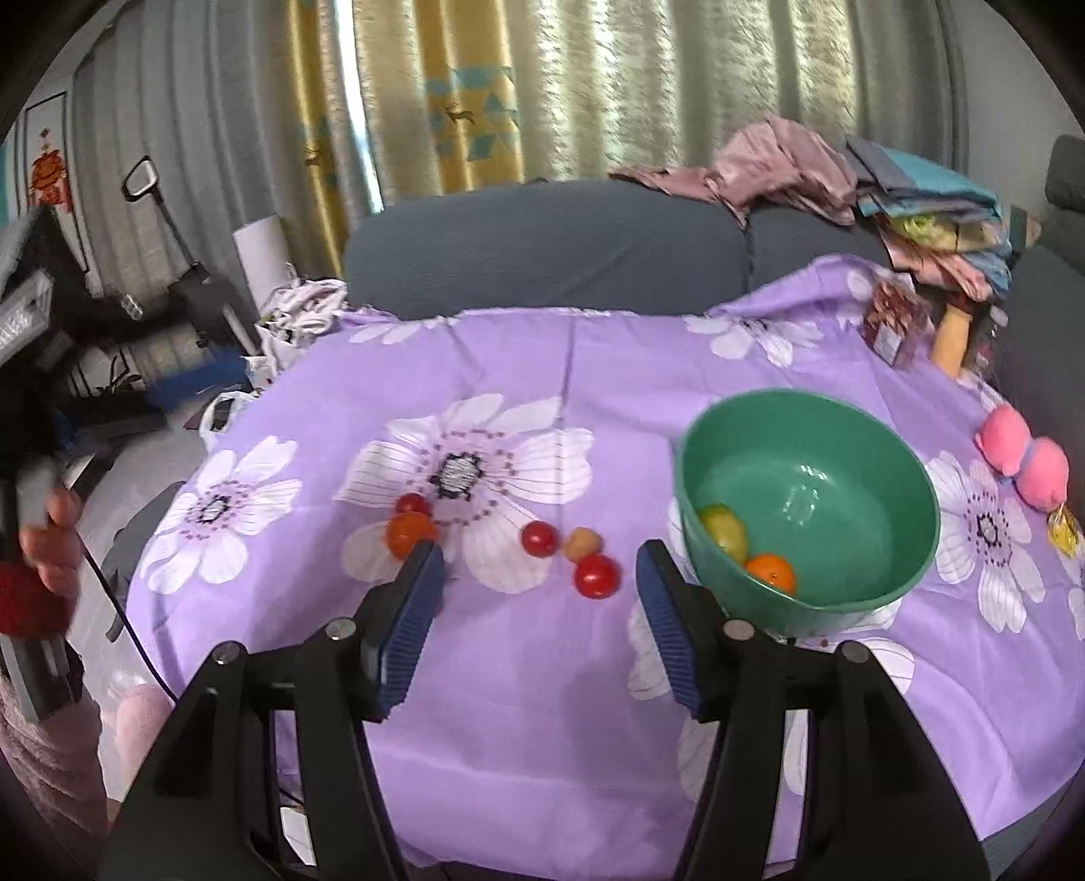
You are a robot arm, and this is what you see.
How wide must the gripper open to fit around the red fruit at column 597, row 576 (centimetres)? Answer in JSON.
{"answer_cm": 3.1}
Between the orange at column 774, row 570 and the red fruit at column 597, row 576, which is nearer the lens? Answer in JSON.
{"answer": "orange"}
